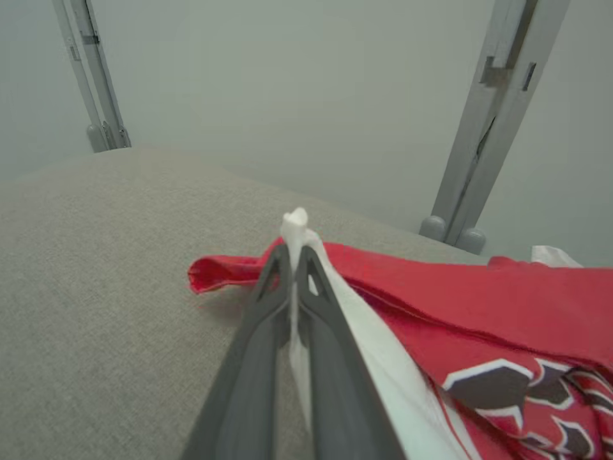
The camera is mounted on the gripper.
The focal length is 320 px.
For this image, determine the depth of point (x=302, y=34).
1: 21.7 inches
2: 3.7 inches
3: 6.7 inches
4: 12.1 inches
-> 1
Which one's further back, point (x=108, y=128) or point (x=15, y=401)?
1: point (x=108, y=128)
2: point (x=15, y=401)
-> 1
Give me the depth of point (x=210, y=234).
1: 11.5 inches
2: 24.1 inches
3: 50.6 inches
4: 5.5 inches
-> 1
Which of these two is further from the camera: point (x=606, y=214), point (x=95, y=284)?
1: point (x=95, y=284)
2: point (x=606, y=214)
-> 2
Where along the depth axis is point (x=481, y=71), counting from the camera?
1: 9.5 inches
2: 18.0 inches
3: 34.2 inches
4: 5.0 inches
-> 2
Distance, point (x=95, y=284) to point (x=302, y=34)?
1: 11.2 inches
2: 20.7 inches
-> 2
